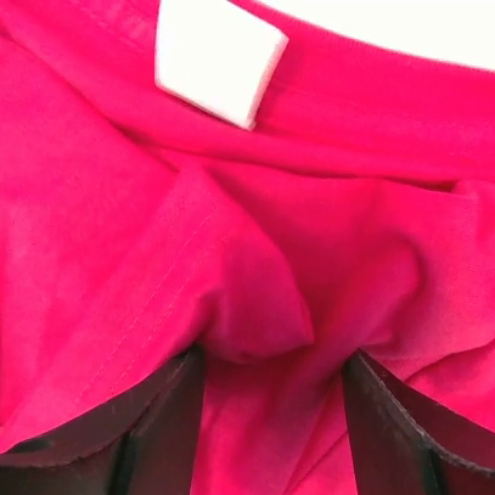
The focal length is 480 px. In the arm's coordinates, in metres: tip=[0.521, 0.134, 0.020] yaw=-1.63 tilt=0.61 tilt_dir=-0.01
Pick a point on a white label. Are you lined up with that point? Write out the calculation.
White label: pixel (219, 54)
Going straight down, the gripper lands at: (271, 356)
Gap right in the image ≈ -0.012 m
Gap up in the image ≈ 0.084 m
Image right, in the arm's axes = (cos(yaw), sin(yaw)) = (cos(-1.63), sin(-1.63)) = (-0.059, -0.998)
Image up, in the arm's axes = (-sin(yaw), cos(yaw)) = (0.998, -0.059)
Move = gap right × image right + gap up × image up = -0.012 × (-0.059, -0.998) + 0.084 × (0.998, -0.059) = (0.085, 0.007) m
New position = tip + move = (0.521, 0.134) + (0.085, 0.007) = (0.606, 0.141) m
Distance to move = √(0.085² + 0.007²) = 0.085 m
Lined up (within 0.02 m)? 0.085 ≥ 0.02, so no
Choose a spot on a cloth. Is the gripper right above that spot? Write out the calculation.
Cloth: pixel (440, 218)
Going straight down, the gripper lands at: (271, 356)
Gap right in the image ≈ 0.046 m
Gap up in the image ≈ 0.044 m
Image right, in the arm's axes = (cos(yaw), sin(yaw)) = (cos(-1.63), sin(-1.63)) = (-0.059, -0.998)
Image up, in the arm's axes = (-sin(yaw), cos(yaw)) = (0.998, -0.059)
Move = gap right × image right + gap up × image up = 0.046 × (-0.059, -0.998) + 0.044 × (0.998, -0.059) = (0.041, -0.049) m
New position = tip + move = (0.521, 0.134) + (0.041, -0.049) = (0.562, 0.085) m
Distance to move = √(0.041² + (-0.049)²) = 0.064 m
Lined up (within 0.02 m)? 0.064 ≥ 0.02, so no
